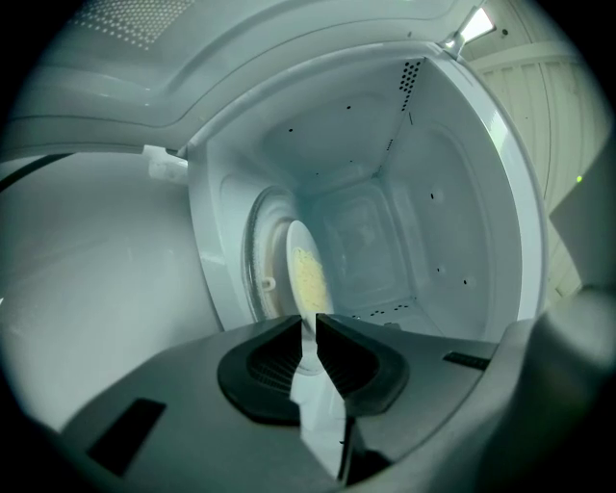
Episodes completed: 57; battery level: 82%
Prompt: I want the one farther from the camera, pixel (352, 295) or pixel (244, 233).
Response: Pixel (352, 295).

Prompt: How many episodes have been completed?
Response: 57 episodes

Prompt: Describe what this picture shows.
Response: A gripper with black fingertips reaches into an open white microwave, holding a white dish of pale yellowish food near the glass turntable.

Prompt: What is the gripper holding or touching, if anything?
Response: A white dish with food on it

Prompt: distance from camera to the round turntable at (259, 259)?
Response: About 10.6 cm.

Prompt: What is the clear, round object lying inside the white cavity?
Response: A glass microwave turntable

